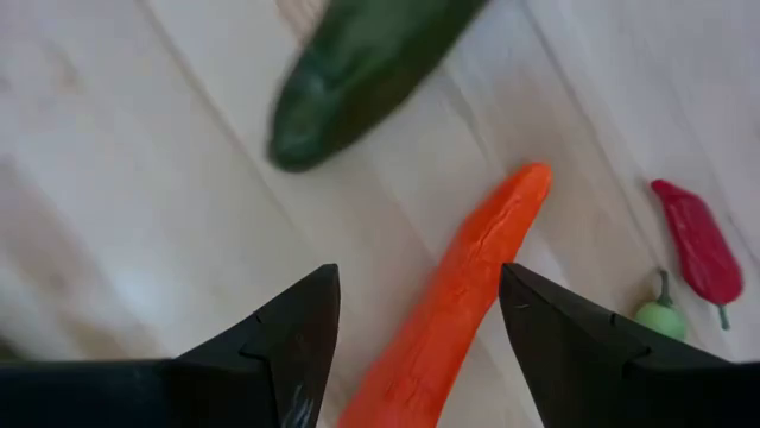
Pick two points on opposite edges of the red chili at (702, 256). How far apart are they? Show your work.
Physical size ≈ 5.2 cm
Edge pixels: (662, 179), (727, 302)
Size in pixels = √((727 - 662)² + (302 - 179)²) = 139 px
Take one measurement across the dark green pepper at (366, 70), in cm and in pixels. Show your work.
Physical size ≈ 3.6 cm
Edge pixels: (316, 30), (404, 100)
Size in pixels = √((404 - 316)² + (100 - 30)²) = 112 px
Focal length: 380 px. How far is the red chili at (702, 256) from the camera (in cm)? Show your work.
Depth = focal length × physical size / size in pixels = 380 × 5.2 / 139 = 14.2 cm
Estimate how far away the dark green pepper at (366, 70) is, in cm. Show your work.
Depth = focal length × physical size / size in pixels = 380 × 3.6 / 112 = 12.2 cm
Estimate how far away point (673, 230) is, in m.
0.14
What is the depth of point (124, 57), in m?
0.16
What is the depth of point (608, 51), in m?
0.14
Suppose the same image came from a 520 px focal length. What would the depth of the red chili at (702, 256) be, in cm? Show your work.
Depth = focal length × physical size / size in pixels = 520 × 5.2 / 139 = 19.5 cm
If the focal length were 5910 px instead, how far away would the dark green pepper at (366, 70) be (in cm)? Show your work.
Depth = focal length × physical size / size in pixels = 5910 × 3.6 / 112 = 190.0 cm
